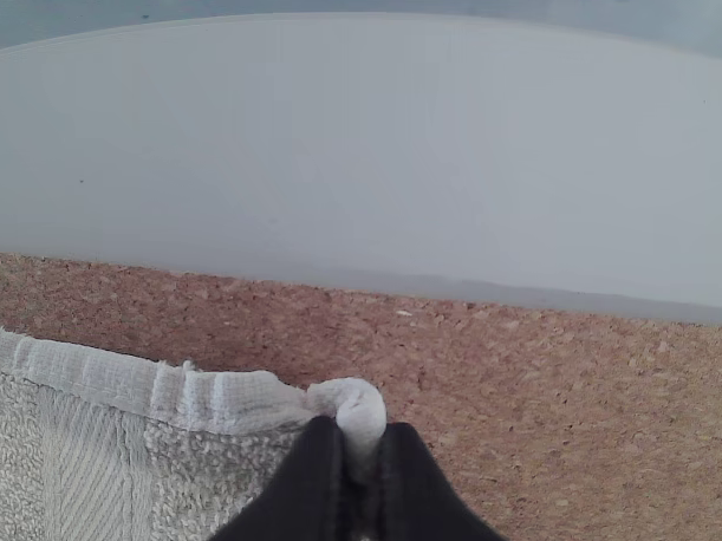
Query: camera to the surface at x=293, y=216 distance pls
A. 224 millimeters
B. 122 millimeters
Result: B
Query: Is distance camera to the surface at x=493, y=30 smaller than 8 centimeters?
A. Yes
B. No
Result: B
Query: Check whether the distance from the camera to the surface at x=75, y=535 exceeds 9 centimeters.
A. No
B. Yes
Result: B
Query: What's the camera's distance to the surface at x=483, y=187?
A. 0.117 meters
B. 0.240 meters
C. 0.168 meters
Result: A
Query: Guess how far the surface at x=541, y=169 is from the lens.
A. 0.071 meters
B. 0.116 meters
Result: B
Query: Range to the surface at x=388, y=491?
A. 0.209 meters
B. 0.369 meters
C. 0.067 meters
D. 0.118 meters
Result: C
